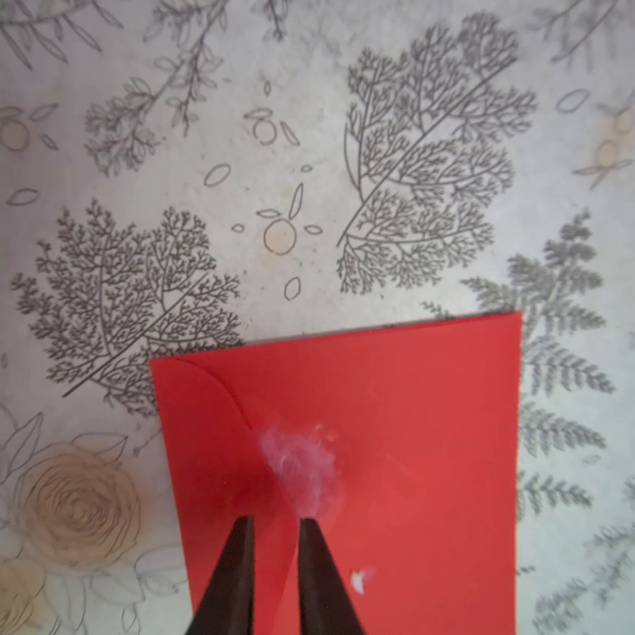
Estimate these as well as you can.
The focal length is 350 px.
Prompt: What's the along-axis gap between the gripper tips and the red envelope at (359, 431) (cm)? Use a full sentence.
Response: Depth-wise, along the approach, the red envelope at (359, 431) lies in front of the fingers by 2.0 cm.

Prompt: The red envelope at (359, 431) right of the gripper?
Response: yep

